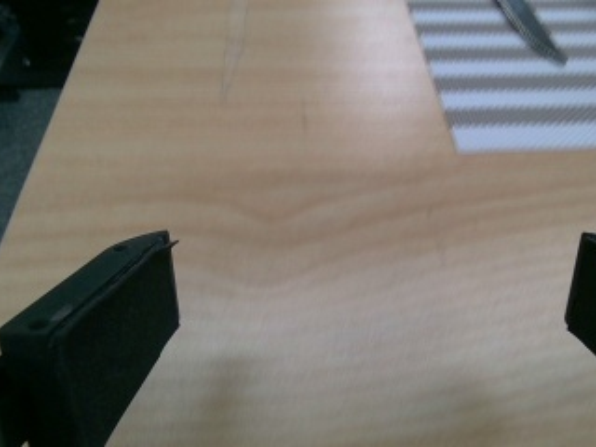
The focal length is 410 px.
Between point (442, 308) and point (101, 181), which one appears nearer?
point (442, 308)

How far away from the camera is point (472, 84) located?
20.0cm

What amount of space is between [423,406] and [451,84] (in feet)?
0.511

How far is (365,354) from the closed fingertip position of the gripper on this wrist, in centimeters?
4.0

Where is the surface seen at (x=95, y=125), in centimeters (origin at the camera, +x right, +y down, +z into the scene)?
(-9.2, -4.5, 19.4)

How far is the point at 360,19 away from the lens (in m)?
0.236

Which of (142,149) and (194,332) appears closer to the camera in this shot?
(194,332)

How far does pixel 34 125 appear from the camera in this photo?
1.163 meters

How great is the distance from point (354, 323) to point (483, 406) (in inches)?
1.87

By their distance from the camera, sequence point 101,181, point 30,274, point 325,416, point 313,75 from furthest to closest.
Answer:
point 313,75 > point 101,181 > point 30,274 > point 325,416

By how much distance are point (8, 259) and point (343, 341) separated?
12.6 cm

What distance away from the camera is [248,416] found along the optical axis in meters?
0.123

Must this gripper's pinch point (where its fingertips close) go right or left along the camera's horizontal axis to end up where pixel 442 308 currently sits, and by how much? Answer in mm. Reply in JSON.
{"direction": "right", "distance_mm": 31}

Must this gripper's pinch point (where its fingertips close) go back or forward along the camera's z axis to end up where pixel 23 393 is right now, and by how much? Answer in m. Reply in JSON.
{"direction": "back", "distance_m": 0.052}

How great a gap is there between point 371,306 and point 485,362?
0.041 metres

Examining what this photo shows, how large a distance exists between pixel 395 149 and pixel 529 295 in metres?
0.082

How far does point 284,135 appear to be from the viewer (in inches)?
7.29

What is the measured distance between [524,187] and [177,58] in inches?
7.25

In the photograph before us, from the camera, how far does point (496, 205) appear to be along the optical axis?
160 millimetres

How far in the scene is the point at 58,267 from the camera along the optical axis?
15.5cm

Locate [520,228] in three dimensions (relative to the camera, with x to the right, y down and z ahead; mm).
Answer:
(89, 2, 153)

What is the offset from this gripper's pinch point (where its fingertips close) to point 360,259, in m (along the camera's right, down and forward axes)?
(0.003, 0.006, 0.038)

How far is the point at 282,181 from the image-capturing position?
171 millimetres

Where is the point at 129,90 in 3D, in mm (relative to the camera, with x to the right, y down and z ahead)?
(-82, -66, 207)

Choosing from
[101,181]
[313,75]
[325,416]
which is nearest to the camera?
[325,416]

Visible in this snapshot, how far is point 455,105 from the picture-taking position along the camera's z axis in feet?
0.631
